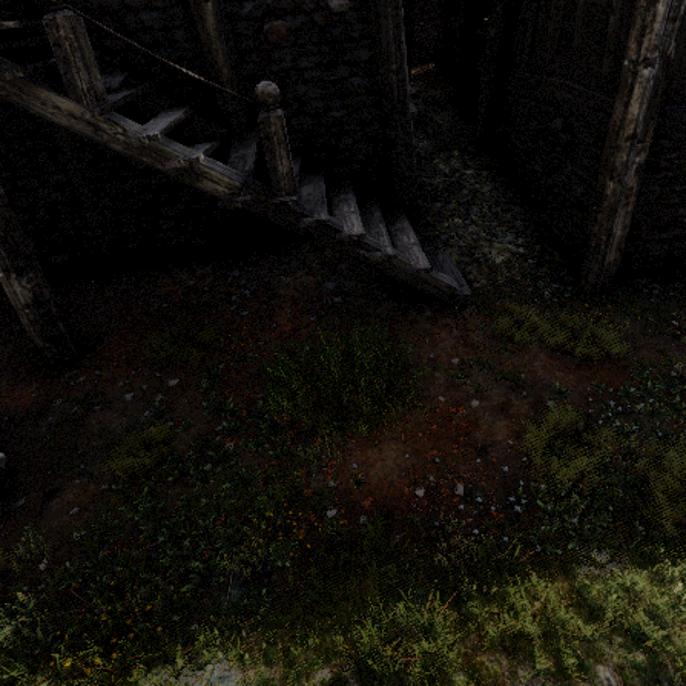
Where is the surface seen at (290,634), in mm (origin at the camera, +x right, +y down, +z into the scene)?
(-365, 2225, 4099)

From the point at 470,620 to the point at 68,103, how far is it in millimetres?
6351

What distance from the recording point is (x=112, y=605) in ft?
14.9

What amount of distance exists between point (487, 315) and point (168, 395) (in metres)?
4.45

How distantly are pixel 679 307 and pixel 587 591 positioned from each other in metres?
4.62

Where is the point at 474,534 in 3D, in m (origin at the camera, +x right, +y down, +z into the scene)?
(1.24, 1.73, 4.57)

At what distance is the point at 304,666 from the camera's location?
393cm

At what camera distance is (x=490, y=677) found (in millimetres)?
3637

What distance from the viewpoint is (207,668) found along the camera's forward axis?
13.3 feet

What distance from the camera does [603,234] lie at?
254 inches

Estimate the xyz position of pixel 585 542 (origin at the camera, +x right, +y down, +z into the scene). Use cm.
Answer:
(219, 176, 435)

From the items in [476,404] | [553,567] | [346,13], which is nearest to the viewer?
[553,567]

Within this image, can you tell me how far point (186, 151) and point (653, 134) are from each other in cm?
589

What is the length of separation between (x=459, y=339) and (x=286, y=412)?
8.36ft

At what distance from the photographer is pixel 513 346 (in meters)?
6.36

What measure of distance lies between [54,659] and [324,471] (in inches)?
99.1

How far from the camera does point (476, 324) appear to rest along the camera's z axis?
6.90 metres

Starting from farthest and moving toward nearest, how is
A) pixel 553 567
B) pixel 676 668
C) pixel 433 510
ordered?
pixel 433 510, pixel 553 567, pixel 676 668

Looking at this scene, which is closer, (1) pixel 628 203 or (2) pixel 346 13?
(1) pixel 628 203

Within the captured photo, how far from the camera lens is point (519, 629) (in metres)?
3.80

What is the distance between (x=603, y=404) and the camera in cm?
548

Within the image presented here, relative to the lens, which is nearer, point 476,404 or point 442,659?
point 442,659

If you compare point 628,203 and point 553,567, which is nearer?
point 553,567
